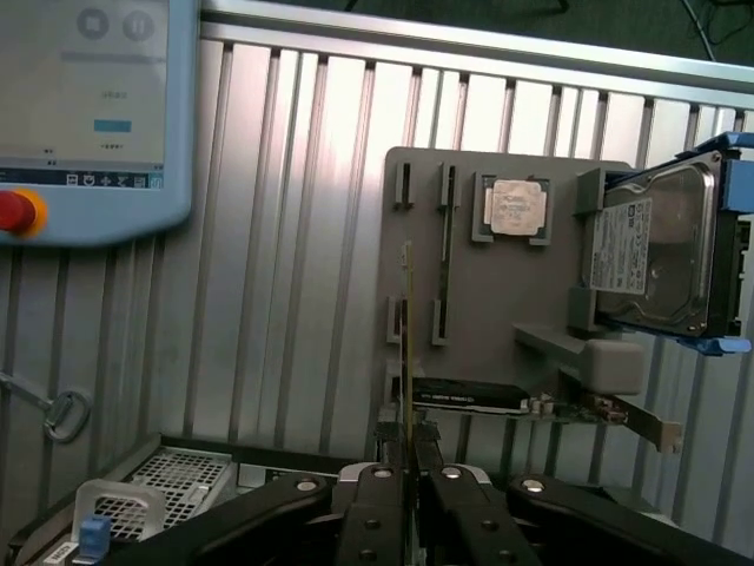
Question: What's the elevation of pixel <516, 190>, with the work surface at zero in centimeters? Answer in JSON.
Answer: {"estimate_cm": 2.4}

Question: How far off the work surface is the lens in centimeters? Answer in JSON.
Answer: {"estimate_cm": 39.2}

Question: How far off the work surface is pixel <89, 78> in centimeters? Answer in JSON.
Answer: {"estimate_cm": 2.9}

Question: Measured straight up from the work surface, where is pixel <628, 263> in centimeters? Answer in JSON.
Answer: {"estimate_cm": 8.6}

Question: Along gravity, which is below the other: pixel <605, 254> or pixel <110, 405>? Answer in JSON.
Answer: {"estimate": "pixel <110, 405>"}

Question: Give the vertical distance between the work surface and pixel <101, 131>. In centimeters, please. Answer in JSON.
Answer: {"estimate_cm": 3.0}

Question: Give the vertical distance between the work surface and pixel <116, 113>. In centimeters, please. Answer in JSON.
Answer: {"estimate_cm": 2.9}

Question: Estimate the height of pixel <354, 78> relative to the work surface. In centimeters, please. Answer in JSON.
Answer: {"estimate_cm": 0.0}

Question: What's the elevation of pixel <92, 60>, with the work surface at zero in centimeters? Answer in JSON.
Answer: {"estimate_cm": 2.8}

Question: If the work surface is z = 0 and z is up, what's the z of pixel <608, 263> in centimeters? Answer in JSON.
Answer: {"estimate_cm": 6.0}

